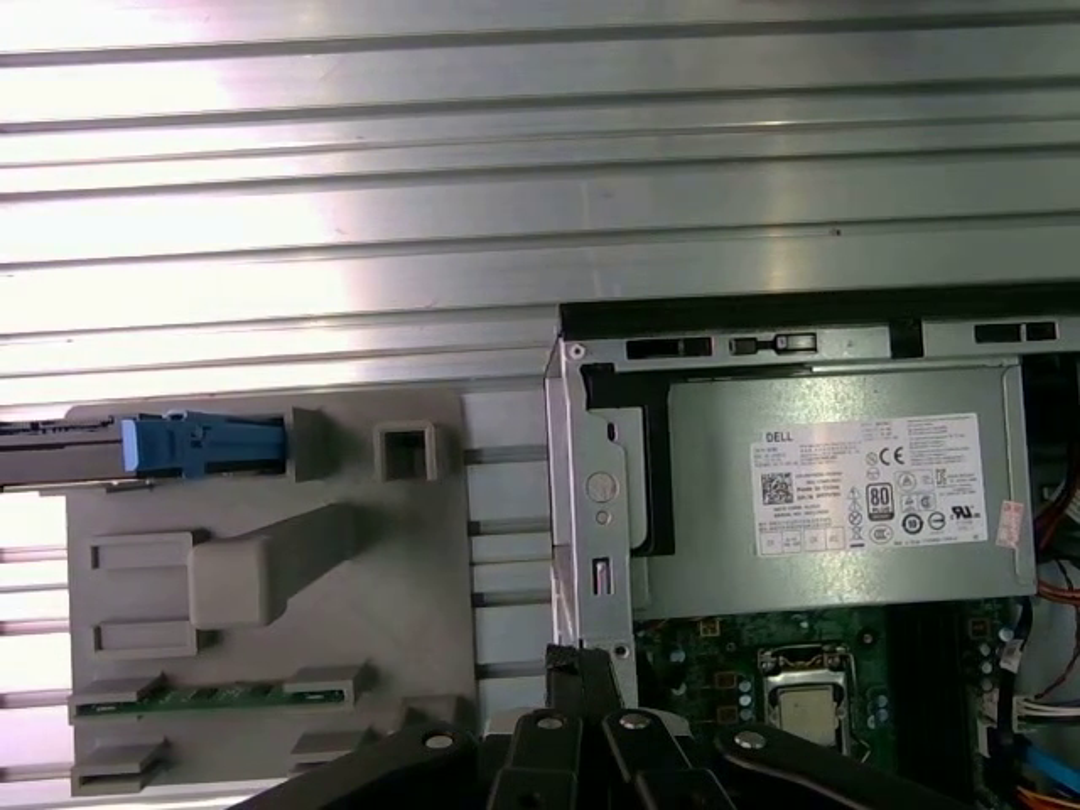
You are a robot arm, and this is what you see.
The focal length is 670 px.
Q: How big is the grey metal power-supply box along its longest side? Reply in plain English.
A: My estimate is 0.118 m.
Q: The grey metal power-supply box — how wide is it in reality? Reply in plain English.
A: Around 0.075 m, I'd say.
Q: i need the depth for the grey metal power-supply box
Reply in plain English.
A: About 0.217 m from the camera.
